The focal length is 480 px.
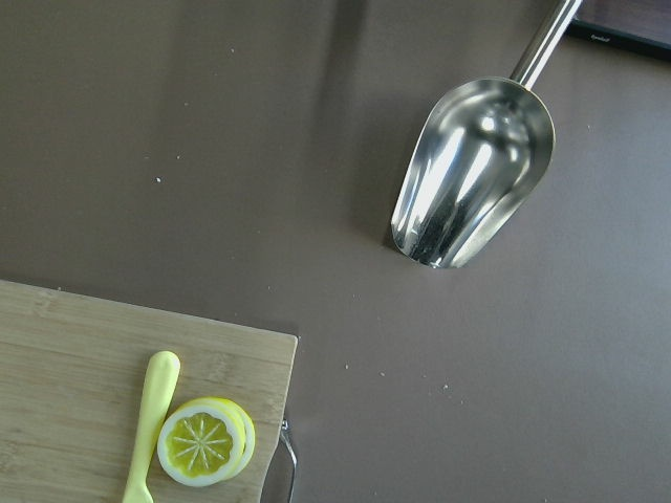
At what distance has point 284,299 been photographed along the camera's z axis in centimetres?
38.1

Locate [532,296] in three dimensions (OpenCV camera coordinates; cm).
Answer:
(16.0, 3.8, 39.7)

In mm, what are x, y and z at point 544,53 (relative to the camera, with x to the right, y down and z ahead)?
(154, -145, 358)

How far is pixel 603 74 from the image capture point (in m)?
0.412

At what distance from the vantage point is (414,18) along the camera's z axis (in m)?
0.402

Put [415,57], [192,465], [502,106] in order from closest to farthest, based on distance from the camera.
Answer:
1. [192,465]
2. [502,106]
3. [415,57]

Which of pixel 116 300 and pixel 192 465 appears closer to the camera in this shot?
pixel 192 465

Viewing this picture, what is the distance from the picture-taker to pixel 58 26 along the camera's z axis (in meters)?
0.379

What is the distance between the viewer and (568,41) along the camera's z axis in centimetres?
41.2

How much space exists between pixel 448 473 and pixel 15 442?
323 millimetres

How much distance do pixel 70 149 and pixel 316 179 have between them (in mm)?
191

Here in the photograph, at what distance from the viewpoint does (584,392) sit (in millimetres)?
396

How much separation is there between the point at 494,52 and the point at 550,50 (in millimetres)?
57

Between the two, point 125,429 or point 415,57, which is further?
point 415,57

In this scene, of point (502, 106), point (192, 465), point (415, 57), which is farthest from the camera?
point (415, 57)

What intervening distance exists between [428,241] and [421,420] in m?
0.143

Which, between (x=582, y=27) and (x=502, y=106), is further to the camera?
(x=582, y=27)

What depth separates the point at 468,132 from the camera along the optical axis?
0.376 meters

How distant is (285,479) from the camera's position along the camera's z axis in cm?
37.3

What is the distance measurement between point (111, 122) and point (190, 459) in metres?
0.261

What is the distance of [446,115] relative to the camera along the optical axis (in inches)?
14.40

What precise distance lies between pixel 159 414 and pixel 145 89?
0.248m

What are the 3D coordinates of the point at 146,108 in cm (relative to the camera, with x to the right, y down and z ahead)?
(-15.0, -11.1, 38.1)
